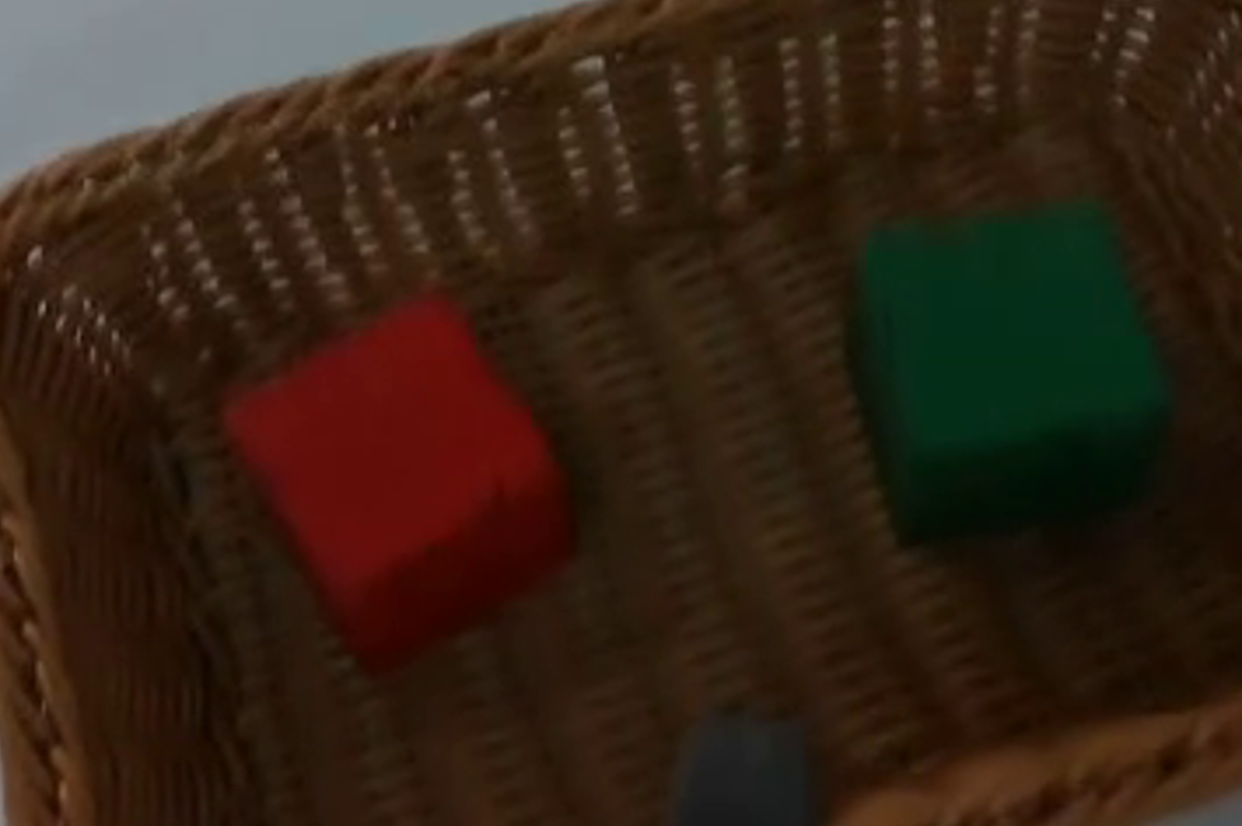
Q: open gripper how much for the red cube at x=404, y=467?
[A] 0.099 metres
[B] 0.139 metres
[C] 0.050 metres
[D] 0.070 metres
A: C
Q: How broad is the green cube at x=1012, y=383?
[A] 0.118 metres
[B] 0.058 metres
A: B
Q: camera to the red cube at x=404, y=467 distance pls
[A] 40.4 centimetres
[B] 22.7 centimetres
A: A
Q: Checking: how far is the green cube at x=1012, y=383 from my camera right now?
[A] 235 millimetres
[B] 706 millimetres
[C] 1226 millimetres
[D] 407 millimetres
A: D
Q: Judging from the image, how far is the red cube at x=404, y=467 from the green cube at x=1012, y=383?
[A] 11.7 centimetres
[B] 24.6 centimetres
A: A
